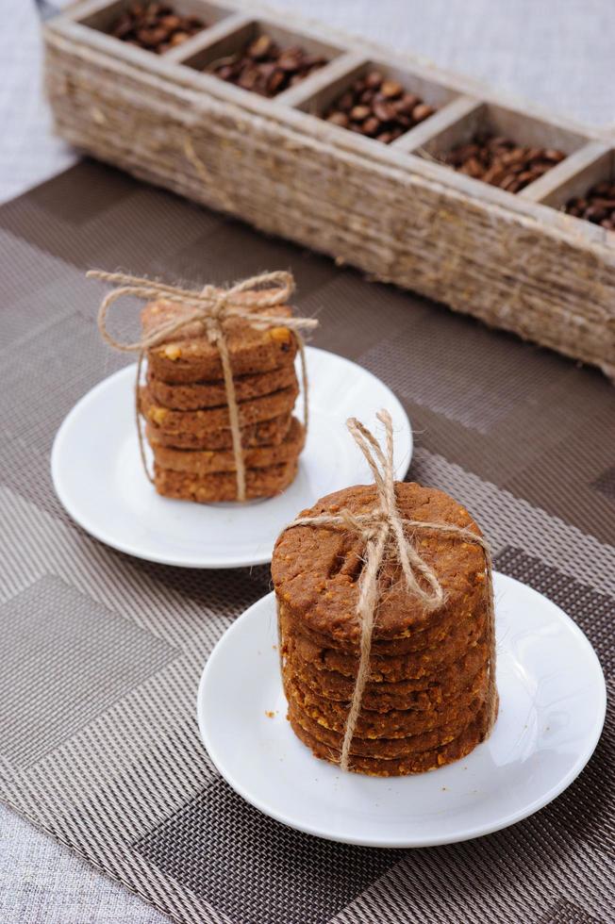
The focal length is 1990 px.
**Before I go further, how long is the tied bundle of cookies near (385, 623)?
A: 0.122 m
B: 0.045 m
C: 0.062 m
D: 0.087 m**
A

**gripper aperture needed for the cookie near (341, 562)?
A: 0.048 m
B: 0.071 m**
B

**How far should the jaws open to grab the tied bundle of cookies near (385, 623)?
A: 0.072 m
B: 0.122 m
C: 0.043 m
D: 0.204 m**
A

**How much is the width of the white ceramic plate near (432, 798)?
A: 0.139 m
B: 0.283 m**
A

